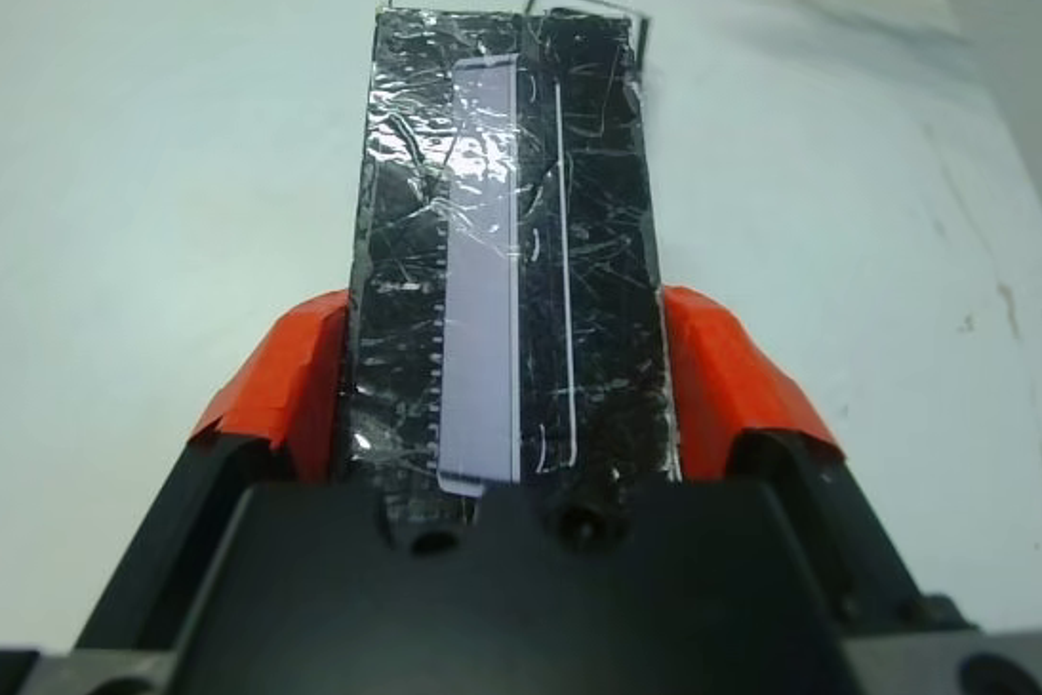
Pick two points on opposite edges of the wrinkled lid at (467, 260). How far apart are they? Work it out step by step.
True size: about 6.1 cm
Opposite edges: (352, 270), (654, 246)
Size in the image = sqrt((654 - 352)^2 + (270 - 246)^2) = 303 px
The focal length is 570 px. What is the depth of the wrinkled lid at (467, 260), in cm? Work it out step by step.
Distance from the camera = focal length * true size / size in the image = 570 * 6.1 / 303 = 11.5 cm
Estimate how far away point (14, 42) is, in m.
0.20
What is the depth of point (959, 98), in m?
0.31
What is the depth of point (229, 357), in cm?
14.7
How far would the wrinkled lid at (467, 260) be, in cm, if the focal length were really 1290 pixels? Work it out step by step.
Distance from the camera = focal length * true size / size in the image = 1290 * 6.1 / 303 = 26.0 cm
